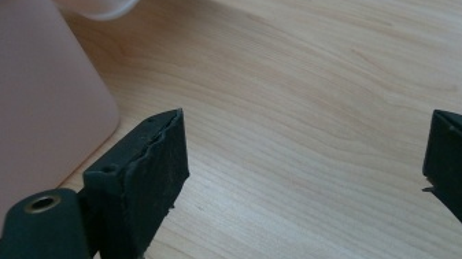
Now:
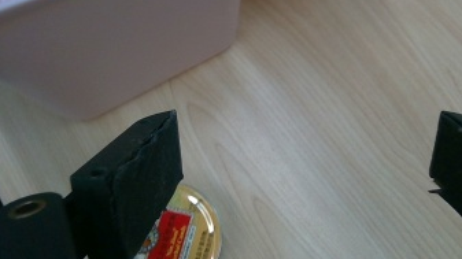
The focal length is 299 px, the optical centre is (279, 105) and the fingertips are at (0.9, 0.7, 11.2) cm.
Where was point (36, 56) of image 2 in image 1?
out of view
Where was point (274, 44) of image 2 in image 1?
[168, 103]
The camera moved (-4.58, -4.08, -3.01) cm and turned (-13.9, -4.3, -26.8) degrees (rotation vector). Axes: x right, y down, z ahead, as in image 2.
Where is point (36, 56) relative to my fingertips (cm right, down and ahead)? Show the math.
In image 1: out of view, so can't triangulate
Depth ≈ 13.5 cm
Right of the camera = (x - centre x) · depth / focal length = (36 - 279) · 13.5 / 299 = -11.0 cm
Down from the camera = (y - centre y) · depth / focal length = (56 - 105) · 13.5 / 299 = -2.2 cm
Offset = (right, down, depth) - fingertips = (-11.0, -2.2, 13.5) - (0.9, 0.7, 11.2) = (-11.9, -2.9, 2.3) cm
If I closed now, would that point be between the fingertips? no
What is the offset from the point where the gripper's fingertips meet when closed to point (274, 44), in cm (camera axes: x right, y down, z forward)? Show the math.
In image 1: (168, 103)
Lens distortion: small
With the camera's turn undone = (168, 103) rotated by (13.9, 4.3, 26.8) degrees = (217, -15)
Parallax in y = -15 - 44 = -59 px
Pixels from centre = -15 - 105 = -120 px
Depth = (focal length · move down - pixels from centre · move ahead) / parallax = (299 · (-4.08) - (-120) · (-3.01)) / (-59) = (-1219.92 - 361.2) / (-59) = -1581.12 / (-59) = 26.8 cm
Right of the camera = (x - centre x) · depth / focal length = (274 - 279) · 26.8 / 299 = -0.4 cm
Down from the camera = (y - centre y) · depth / focal length = (44 - 105) · 26.8 / 299 = -5.5 cm
Offset = (right, down, depth) - fingertips = (-0.4, -5.5, 26.8) - (0.9, 0.7, 11.2) = (-1.3, -6.2, 15.6) cm
If I closed now, would that point be between the fingertips? no
